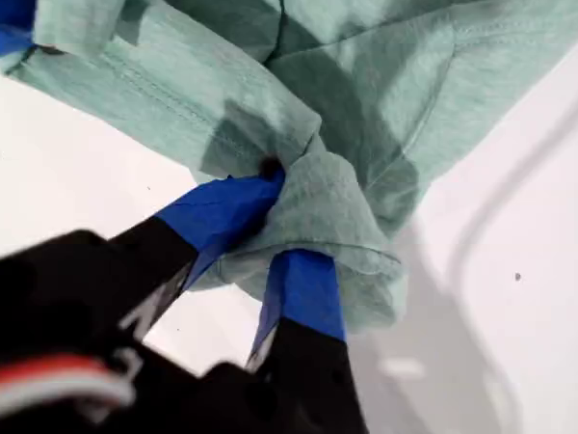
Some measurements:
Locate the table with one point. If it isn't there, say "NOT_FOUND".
[59, 184]
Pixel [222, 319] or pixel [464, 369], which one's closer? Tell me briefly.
Pixel [464, 369] is closer.
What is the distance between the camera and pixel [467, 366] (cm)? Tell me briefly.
Pixel [467, 366] sits about 23.3 cm away.
